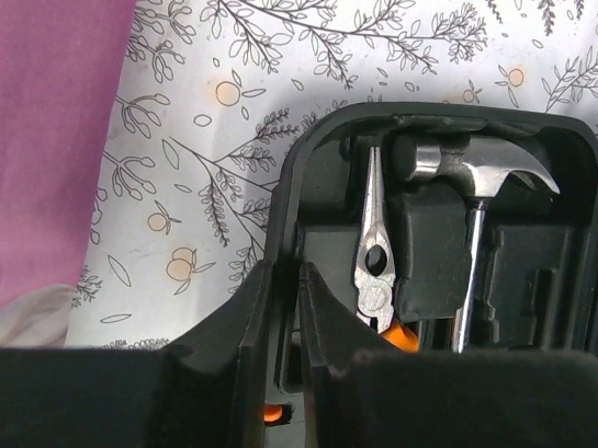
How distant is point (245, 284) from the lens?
121mm

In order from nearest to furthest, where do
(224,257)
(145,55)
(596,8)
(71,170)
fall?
(71,170) → (145,55) → (224,257) → (596,8)

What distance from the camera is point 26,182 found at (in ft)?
0.374

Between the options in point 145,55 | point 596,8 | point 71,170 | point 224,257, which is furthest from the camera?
point 596,8

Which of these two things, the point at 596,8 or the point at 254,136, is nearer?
the point at 254,136

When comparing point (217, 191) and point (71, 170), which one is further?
point (217, 191)

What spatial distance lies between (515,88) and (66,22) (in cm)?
18.5

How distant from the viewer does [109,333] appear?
161 mm

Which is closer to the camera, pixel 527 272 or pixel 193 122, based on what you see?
pixel 193 122

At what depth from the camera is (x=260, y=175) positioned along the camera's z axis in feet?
0.550

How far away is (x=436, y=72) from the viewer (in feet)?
0.601

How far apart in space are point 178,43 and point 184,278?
8.7cm

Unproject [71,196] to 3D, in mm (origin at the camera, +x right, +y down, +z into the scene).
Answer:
(-67, -8, 124)

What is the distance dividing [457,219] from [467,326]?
0.048 metres

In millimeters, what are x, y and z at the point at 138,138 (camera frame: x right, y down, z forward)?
(-57, -31, 152)

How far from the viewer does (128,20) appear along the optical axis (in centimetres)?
11.8

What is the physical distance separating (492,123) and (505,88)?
0.041 meters

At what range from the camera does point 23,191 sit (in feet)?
0.375

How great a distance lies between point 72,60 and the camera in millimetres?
111

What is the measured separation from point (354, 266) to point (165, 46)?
106mm

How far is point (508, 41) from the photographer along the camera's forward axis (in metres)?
0.192

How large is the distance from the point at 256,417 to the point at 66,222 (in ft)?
0.271

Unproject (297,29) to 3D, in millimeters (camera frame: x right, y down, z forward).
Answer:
(0, -75, 162)
